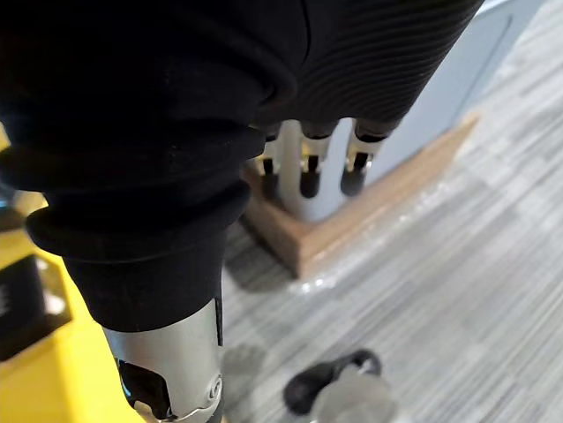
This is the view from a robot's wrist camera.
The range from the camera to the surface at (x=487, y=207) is 663 mm.
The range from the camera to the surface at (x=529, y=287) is 565 mm.
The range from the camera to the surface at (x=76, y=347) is 325 mm.
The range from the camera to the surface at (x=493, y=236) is 626 mm.
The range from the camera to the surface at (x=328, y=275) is 584 mm.
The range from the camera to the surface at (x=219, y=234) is 73 mm.
